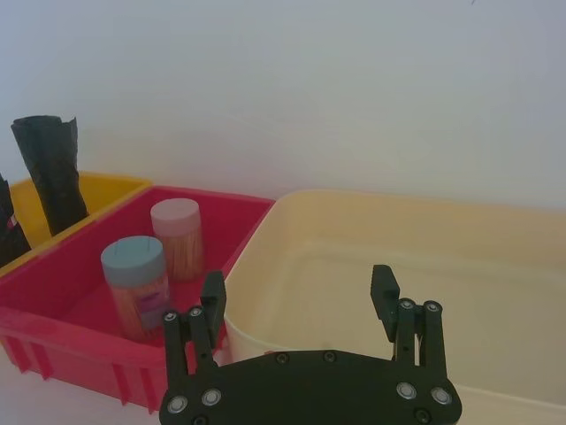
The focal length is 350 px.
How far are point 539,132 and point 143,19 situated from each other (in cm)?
43.8

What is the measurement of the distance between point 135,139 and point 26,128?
148mm

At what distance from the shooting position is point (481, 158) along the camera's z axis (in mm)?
353

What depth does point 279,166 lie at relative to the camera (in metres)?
0.433

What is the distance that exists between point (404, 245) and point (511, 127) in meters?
0.159

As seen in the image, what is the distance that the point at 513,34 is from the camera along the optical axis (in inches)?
11.64

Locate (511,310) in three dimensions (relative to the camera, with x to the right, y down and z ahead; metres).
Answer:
(0.216, 0.093, 0.327)

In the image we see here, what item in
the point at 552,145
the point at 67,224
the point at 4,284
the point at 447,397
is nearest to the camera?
the point at 447,397

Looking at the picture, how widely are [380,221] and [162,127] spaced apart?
30.9 cm

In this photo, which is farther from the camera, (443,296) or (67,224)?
(67,224)

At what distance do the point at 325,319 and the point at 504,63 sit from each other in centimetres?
28.4

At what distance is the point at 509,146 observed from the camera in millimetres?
340

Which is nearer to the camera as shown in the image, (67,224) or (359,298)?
(359,298)

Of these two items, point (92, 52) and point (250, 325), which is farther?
point (92, 52)

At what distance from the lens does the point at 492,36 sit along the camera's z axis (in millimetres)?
302

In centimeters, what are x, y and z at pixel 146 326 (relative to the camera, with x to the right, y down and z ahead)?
(-11.8, 9.7, 29.5)

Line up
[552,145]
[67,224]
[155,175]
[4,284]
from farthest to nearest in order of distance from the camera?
[155,175], [67,224], [552,145], [4,284]

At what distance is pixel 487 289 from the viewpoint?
0.350 meters

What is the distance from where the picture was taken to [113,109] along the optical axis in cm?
48.1

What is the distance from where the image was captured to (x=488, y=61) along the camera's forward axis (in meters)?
0.312

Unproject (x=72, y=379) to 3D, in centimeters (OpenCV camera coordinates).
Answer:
(-16.1, 12.7, 26.2)

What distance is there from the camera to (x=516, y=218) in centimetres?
35.3

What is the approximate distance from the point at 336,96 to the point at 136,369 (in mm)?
310
